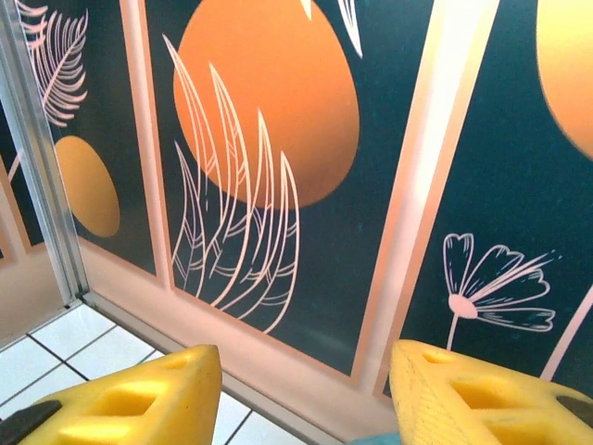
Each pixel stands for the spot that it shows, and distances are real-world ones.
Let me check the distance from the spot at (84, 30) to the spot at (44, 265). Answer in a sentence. A straight line from the spot at (84, 30) to the spot at (44, 265) would be 45 cm long.
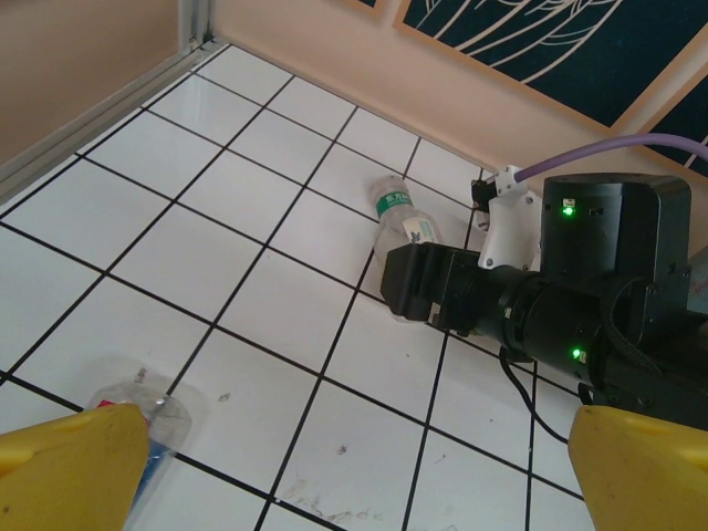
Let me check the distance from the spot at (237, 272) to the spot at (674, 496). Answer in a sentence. A straight line from the spot at (237, 272) to the spot at (674, 496) would be 37 cm long.
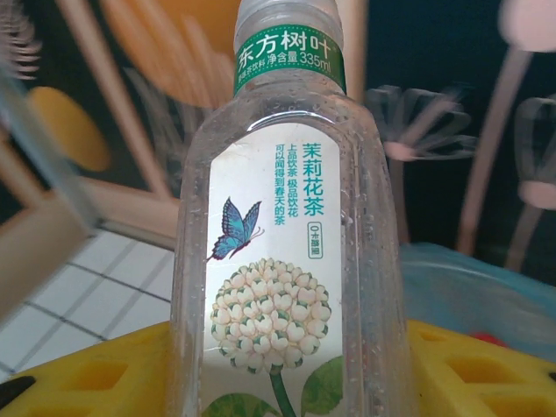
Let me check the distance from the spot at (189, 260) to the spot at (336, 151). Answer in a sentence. A straight line from the spot at (189, 260) to the spot at (336, 151) would be 4 cm long.
